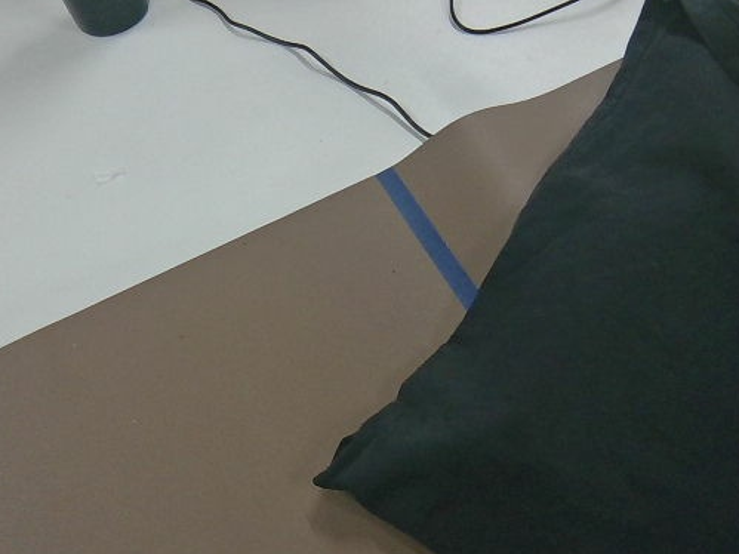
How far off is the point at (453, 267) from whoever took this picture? Looks like 33.2 centimetres.
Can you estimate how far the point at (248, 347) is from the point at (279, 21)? I'd say 39.3 centimetres.
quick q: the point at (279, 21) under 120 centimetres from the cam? Yes.
